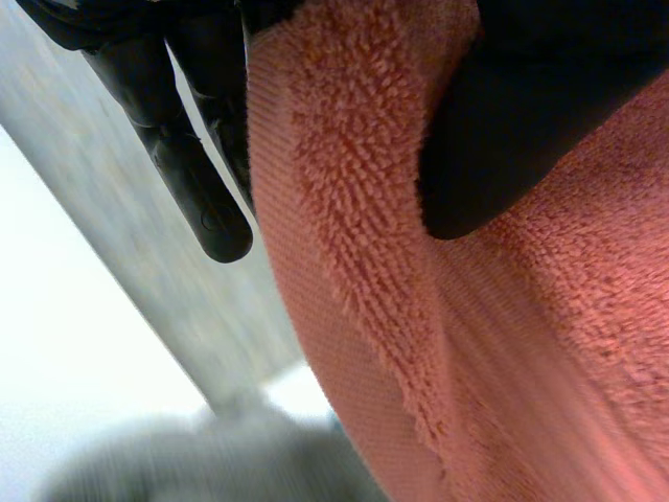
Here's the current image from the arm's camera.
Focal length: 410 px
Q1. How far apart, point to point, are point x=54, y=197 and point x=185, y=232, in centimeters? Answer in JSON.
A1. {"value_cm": 18.3}

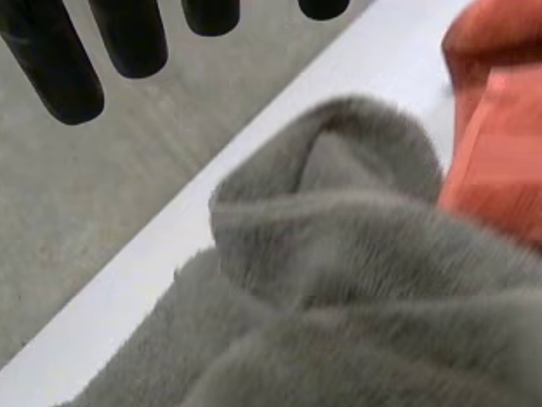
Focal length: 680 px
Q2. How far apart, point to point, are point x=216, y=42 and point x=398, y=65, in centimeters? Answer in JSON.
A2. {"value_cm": 19.8}

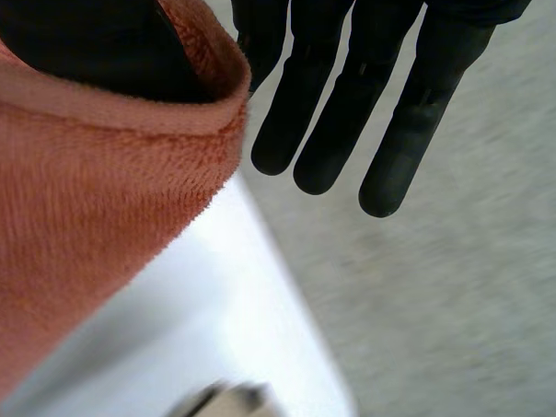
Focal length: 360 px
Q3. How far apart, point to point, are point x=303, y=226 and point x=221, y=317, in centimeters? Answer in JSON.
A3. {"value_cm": 21.7}

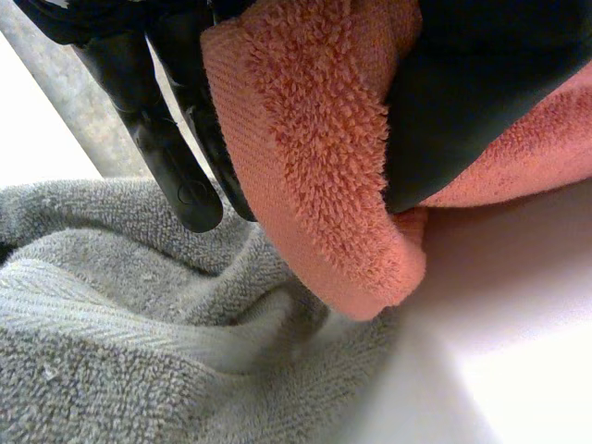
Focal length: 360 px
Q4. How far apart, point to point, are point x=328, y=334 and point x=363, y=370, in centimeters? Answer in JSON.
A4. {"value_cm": 2.6}

